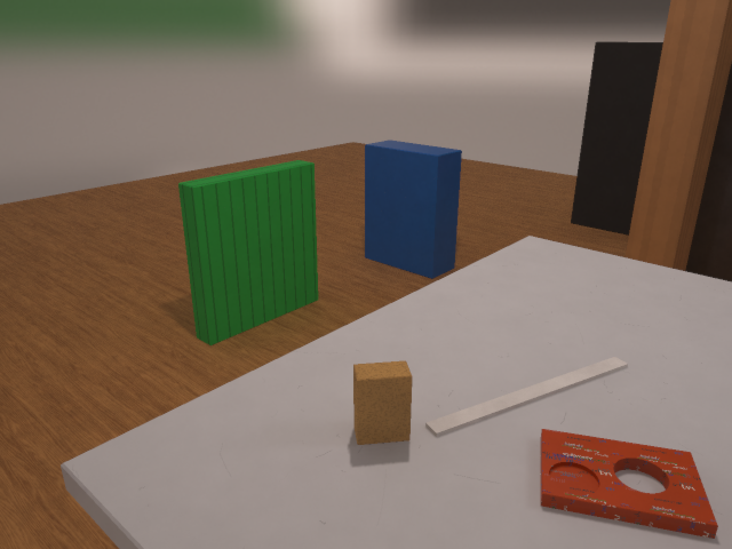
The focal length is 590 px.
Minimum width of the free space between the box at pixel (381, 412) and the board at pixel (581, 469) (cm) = 11.2
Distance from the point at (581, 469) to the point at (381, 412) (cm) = 16.9
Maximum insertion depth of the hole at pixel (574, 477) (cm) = 0.4
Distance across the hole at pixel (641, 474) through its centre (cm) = 4.1
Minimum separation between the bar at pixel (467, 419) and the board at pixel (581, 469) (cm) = 4.7
